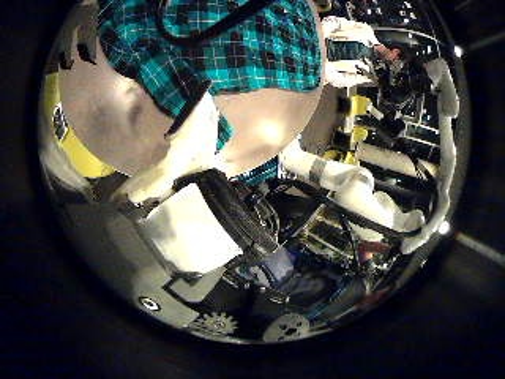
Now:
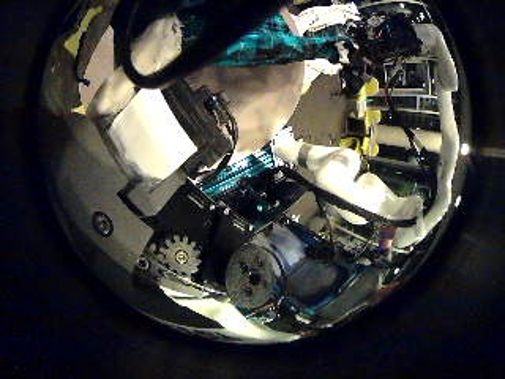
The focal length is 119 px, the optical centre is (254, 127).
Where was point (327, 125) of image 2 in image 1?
[316, 136]
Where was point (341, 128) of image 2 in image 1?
[327, 141]
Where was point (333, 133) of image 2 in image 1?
[320, 145]
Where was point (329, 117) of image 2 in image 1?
[318, 128]
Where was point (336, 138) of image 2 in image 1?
[322, 149]
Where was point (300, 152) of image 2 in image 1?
[313, 166]
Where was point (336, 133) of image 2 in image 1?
[323, 145]
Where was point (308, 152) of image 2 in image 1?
[322, 167]
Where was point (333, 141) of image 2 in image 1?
[319, 152]
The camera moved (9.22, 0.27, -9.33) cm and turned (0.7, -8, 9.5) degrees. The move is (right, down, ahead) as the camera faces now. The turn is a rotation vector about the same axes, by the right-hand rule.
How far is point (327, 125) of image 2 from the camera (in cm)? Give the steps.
In image 1: (316, 136)
Lens distortion: too large to triangulate
Depth: about 198.1 cm
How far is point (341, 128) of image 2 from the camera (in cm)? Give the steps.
In image 1: (327, 141)
Lens distortion: too large to triangulate
Depth: about 233.5 cm
